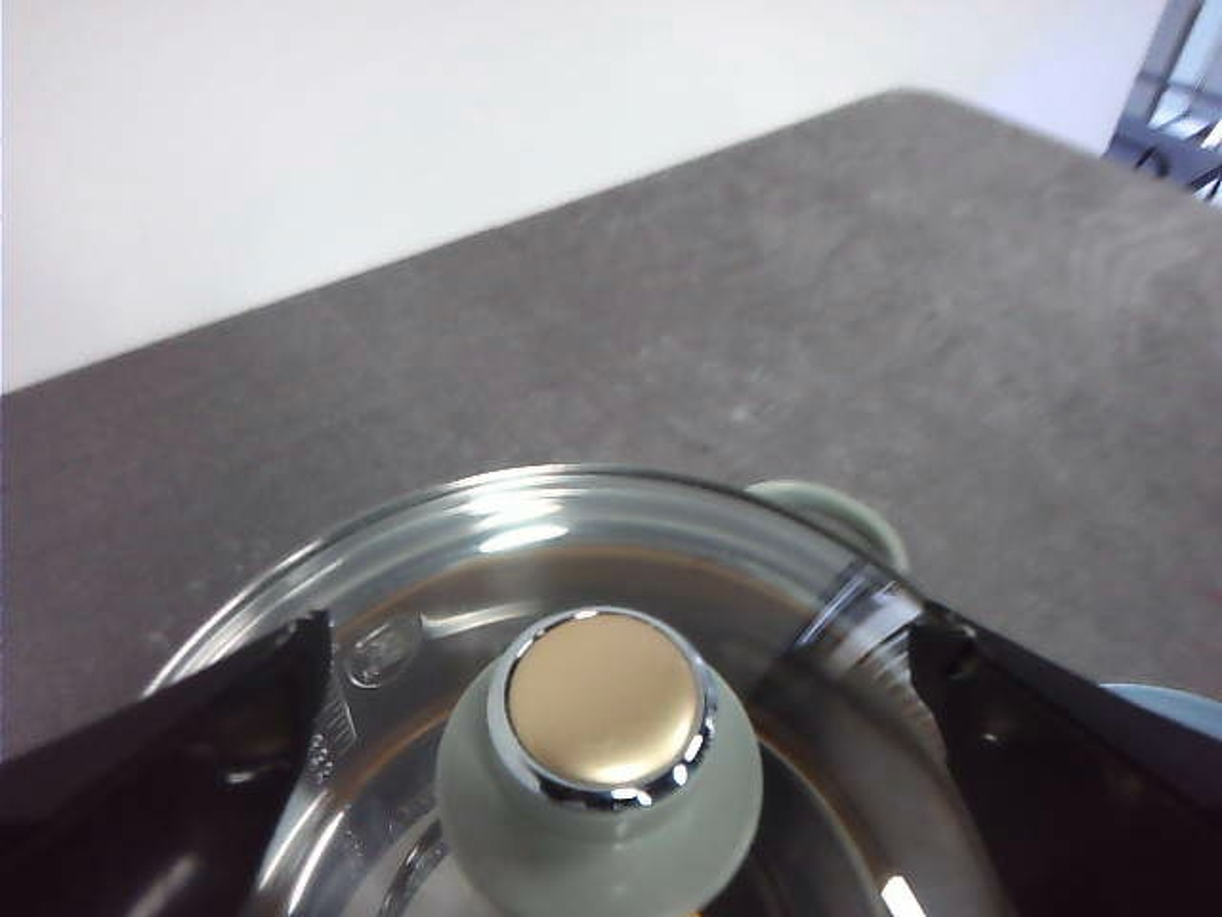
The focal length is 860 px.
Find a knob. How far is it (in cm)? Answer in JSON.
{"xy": [600, 755], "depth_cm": 17.4}
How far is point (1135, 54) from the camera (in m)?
1.324
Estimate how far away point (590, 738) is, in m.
0.177
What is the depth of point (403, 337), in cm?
59.2
